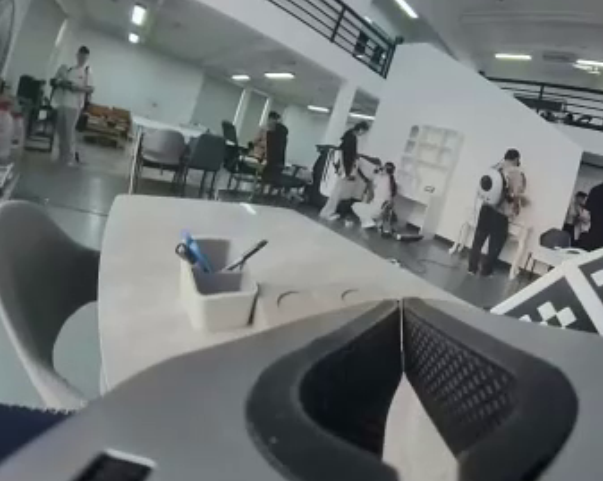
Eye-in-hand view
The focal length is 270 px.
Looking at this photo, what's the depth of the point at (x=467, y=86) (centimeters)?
Approximately 326.7 centimeters.
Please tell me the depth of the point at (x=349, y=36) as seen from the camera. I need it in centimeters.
Approximately 411.4 centimeters.
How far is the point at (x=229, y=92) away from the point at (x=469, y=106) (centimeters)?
Approximately 589.9 centimeters.
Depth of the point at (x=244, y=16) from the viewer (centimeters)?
Approximately 298.6 centimeters.
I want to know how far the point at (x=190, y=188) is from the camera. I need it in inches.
Approximately 149.1 inches.
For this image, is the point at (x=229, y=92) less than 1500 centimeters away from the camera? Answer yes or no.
Yes.
